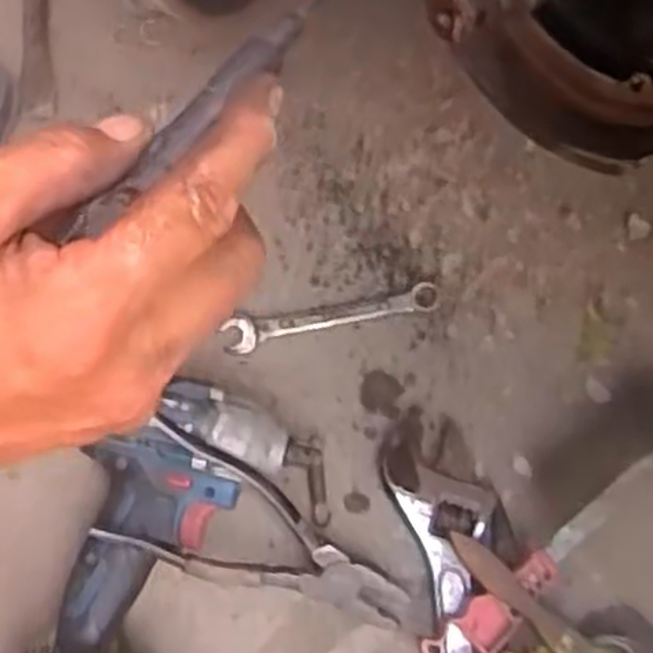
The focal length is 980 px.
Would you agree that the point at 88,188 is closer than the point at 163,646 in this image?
Yes

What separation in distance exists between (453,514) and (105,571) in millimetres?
212

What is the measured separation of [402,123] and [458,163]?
4.9 cm

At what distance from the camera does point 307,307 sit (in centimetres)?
64.6

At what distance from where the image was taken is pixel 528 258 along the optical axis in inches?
26.12

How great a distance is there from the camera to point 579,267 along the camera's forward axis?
2.169ft

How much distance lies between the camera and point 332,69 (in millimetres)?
700

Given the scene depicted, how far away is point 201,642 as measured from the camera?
0.601 m

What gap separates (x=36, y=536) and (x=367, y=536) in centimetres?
20.6

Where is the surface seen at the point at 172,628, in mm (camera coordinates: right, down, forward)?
(-93, 181, 596)

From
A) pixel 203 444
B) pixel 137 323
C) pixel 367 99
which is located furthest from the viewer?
pixel 367 99

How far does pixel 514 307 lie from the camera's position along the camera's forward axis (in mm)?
658

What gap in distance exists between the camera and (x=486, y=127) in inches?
26.88

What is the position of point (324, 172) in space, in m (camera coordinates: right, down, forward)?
(-0.001, -0.106, 0.670)

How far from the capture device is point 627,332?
2.157 feet

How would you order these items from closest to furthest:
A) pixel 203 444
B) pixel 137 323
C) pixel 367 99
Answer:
pixel 137 323
pixel 203 444
pixel 367 99

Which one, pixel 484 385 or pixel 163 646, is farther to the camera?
pixel 484 385

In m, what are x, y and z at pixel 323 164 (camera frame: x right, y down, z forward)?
(-0.002, -0.112, 0.670)

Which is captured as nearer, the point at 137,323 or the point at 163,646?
the point at 137,323

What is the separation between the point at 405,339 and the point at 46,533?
0.260m

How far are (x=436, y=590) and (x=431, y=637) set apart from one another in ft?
0.089

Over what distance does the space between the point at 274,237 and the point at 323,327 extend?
69mm

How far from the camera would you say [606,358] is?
25.75 inches
